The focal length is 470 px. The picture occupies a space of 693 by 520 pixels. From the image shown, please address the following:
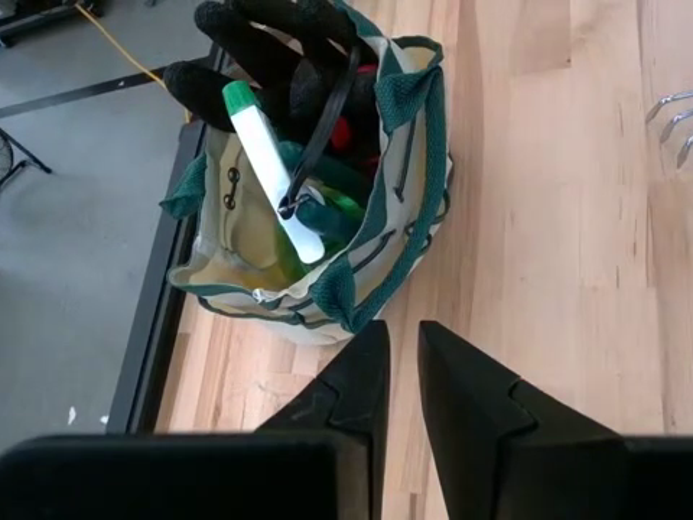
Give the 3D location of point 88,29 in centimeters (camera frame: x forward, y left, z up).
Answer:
(255.6, 138.8, 124.2)

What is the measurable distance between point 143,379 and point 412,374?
0.24 meters

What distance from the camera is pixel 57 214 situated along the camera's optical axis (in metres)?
2.12

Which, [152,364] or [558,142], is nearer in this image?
[558,142]

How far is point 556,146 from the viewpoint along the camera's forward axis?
34.1cm

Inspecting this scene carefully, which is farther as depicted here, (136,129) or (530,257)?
(136,129)

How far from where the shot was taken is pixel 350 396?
2.74 inches

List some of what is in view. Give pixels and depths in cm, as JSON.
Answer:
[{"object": "green spray bottle", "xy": [263, 159], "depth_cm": 22.0}]

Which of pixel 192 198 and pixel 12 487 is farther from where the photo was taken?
pixel 192 198

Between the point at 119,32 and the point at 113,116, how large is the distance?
21.60 inches

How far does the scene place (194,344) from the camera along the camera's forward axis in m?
0.43

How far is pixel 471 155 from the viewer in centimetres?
36.9

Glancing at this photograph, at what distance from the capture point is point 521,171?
346mm

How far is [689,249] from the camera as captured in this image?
0.28 m

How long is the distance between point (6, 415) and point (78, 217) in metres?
0.83

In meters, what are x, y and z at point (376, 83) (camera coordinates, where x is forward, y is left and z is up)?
(0.242, -0.016, 0.092)

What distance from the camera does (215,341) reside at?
1.378 feet

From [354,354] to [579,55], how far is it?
1.213 feet
